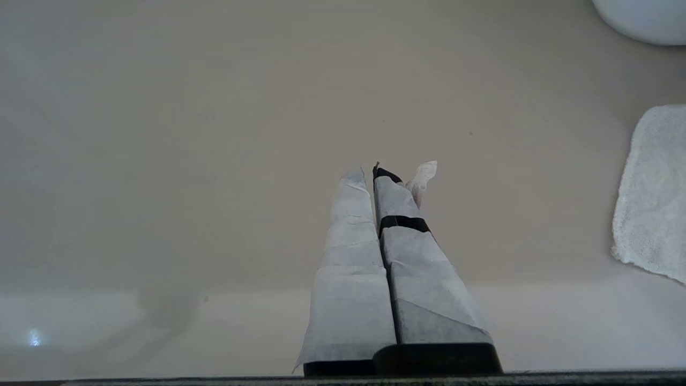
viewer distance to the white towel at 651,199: 20 cm
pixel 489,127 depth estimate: 23 cm
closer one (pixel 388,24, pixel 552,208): Pixel 552,208
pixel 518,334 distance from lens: 18 cm
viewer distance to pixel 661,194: 20 cm
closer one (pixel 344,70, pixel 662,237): Pixel 662,237
